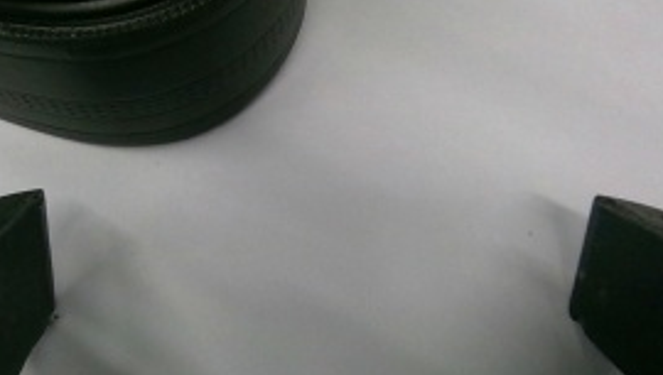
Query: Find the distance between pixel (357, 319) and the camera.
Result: 110 millimetres.
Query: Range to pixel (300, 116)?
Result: 125 millimetres.
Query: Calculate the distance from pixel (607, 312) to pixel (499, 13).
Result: 83 millimetres.
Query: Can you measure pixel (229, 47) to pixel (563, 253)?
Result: 81 millimetres.
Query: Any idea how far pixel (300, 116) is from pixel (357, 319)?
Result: 48 millimetres.
